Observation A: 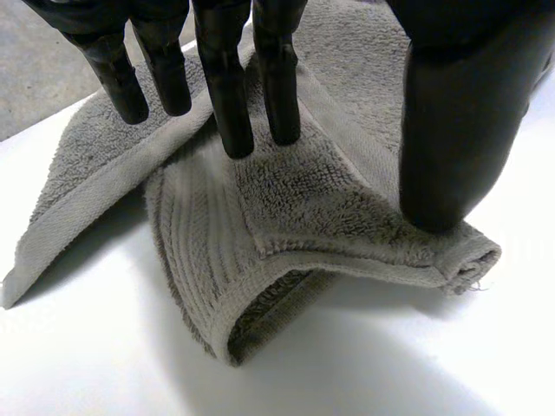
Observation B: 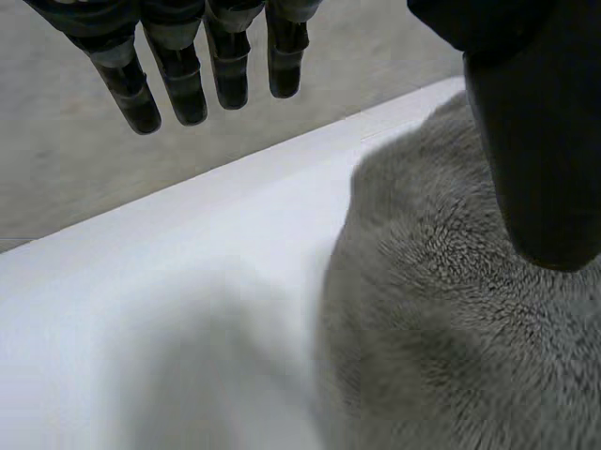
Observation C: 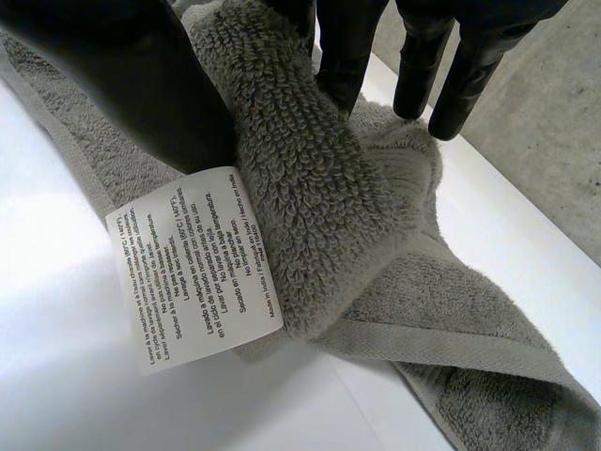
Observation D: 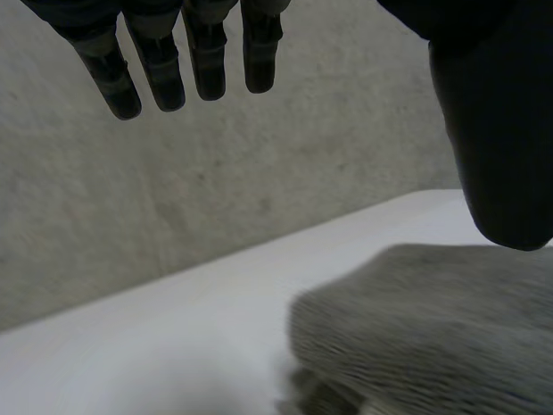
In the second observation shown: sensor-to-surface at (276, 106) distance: 0.647m
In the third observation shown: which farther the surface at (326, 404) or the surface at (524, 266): the surface at (524, 266)
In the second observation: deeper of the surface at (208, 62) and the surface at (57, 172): the surface at (208, 62)
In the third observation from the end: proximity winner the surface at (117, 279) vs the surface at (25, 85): the surface at (117, 279)
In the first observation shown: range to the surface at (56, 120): 0.539m
